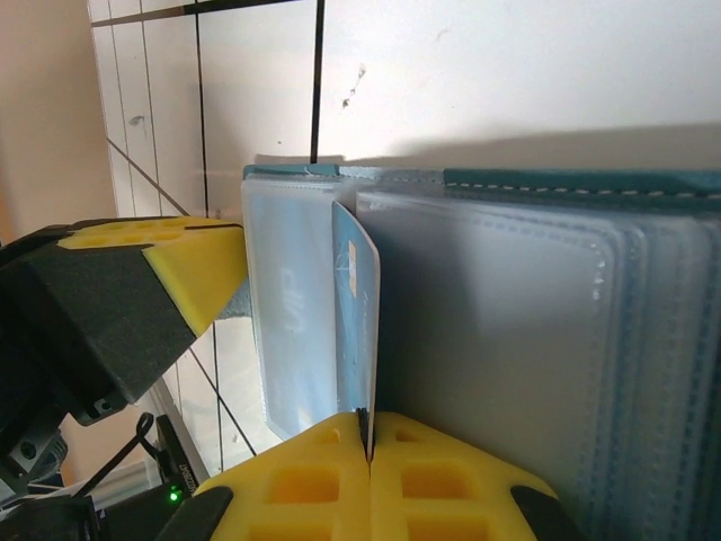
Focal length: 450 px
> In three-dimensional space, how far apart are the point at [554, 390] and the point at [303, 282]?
Between the point at [554, 390] and the point at [303, 282], the distance is 80 mm.
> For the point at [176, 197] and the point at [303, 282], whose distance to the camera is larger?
Of the point at [176, 197] and the point at [303, 282], the one farther from the camera is the point at [176, 197].
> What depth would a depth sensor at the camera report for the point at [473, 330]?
From the viewpoint of this photo, the point at [473, 330] is 74 mm away.
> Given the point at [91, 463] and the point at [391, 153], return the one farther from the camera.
Between the point at [91, 463] and the point at [391, 153], the object deeper in the scene is the point at [91, 463].
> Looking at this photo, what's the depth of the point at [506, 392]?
Looking through the camera, the point at [506, 392] is about 70 mm away.
